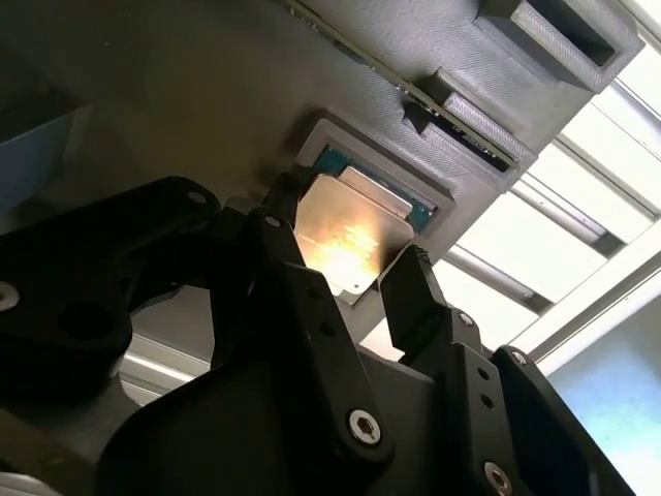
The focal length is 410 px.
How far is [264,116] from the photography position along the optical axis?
0.138 meters

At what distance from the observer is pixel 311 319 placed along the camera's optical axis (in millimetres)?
79

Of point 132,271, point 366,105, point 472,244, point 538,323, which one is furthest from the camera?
point 538,323

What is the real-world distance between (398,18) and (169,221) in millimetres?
90

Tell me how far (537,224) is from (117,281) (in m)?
0.160

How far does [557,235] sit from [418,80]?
0.094m

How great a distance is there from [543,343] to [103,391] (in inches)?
8.16

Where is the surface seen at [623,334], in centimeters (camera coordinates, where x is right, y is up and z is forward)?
(16.0, -4.8, 22.1)

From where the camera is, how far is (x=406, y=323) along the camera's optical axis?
0.128 meters

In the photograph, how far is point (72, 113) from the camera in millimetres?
134

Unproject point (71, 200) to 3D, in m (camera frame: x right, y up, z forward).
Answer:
(-0.098, 0.018, 0.154)

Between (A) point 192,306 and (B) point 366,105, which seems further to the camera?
(A) point 192,306

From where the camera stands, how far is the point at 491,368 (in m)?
0.095

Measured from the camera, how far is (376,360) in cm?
8.8

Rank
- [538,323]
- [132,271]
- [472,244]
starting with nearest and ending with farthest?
[132,271] < [472,244] < [538,323]

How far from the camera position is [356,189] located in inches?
5.47

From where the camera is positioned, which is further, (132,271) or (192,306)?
(192,306)

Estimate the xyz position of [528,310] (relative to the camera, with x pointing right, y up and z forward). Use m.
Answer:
(0.096, -0.030, 0.196)

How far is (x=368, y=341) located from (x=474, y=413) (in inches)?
4.92

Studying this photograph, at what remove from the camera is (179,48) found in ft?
0.415

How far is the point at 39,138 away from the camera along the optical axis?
123 millimetres

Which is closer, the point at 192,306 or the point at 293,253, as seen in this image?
the point at 293,253

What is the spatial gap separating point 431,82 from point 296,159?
50 millimetres
